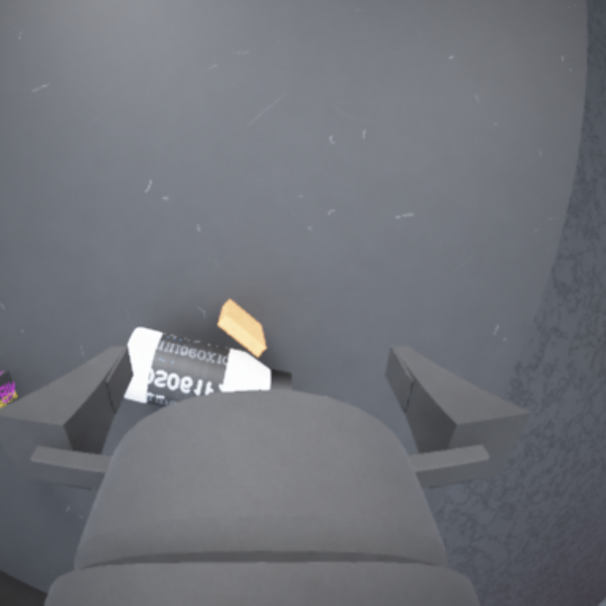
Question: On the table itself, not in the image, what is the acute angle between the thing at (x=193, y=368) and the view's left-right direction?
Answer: 15 degrees

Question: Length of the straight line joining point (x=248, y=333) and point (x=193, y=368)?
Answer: 4 centimeters

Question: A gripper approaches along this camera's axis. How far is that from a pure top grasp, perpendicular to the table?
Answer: 14 degrees

